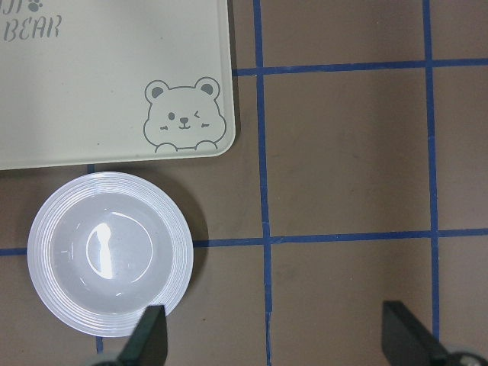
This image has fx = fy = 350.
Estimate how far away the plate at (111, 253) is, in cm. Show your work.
Actual span ≈ 22.2 cm
Opposite edges: (36, 291), (182, 214)
Span in the image = sqrt((182 - 36)^2 + (291 - 214)^2) = 165 px
Depth = focal length * actual span / span in the image = 350 * 22.2 / 165 = 47.1 cm
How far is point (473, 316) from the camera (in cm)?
50.4
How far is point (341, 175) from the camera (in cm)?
49.8
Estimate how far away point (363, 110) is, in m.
0.49
